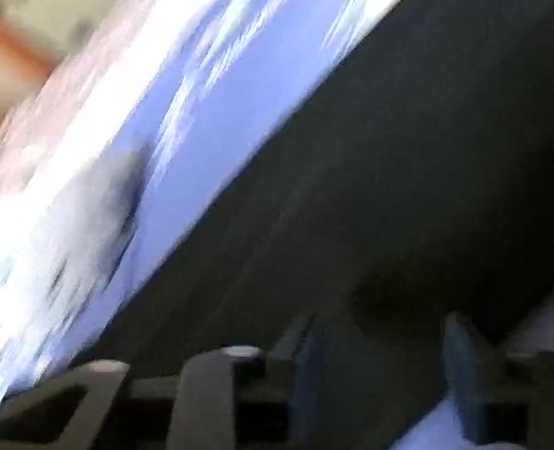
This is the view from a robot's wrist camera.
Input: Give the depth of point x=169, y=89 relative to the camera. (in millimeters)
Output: 1029 millimeters
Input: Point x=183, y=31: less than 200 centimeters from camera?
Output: yes
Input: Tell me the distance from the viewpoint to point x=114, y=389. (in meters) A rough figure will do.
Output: 0.09 meters
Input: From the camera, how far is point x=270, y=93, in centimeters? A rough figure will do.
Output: 61 centimeters
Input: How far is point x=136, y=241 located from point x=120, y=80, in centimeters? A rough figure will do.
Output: 55 centimeters
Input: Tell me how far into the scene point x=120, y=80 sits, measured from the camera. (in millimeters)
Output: 1197 millimeters
